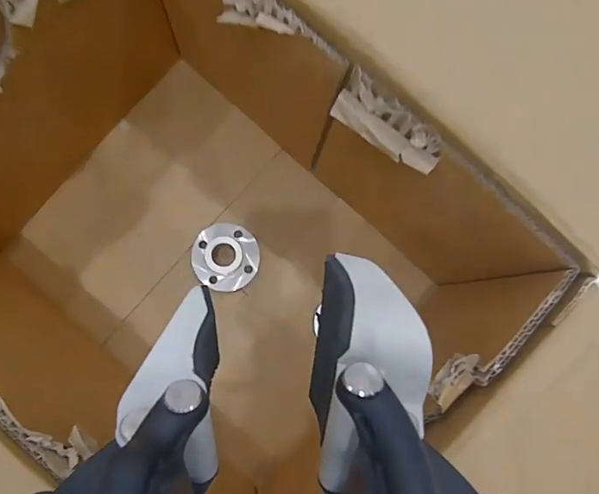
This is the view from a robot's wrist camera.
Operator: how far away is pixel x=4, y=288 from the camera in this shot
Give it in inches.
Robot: I'd estimate 11.7 inches.
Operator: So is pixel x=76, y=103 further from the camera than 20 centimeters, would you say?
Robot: Yes.
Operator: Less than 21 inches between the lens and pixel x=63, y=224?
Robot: Yes.
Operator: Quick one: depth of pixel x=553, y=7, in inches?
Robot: About 7.6 inches.
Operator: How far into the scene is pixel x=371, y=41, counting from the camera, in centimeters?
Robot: Around 19.8 centimeters.
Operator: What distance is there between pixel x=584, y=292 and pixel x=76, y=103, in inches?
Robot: roughly 13.2 inches
